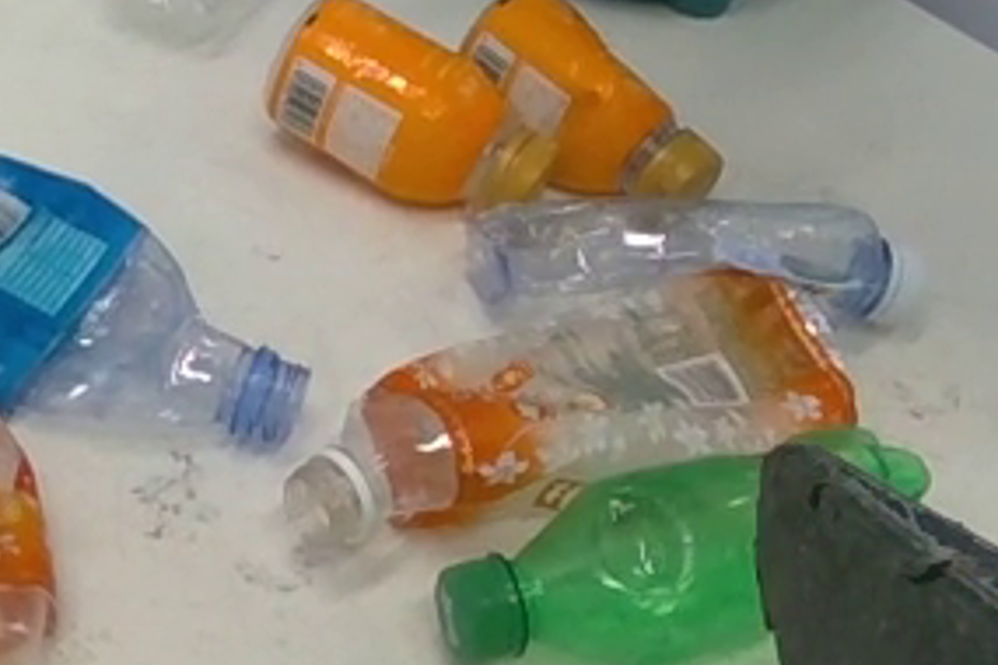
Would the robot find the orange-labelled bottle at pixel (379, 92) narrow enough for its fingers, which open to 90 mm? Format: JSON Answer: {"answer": true}
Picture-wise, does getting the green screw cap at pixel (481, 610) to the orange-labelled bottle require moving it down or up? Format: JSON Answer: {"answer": "up"}
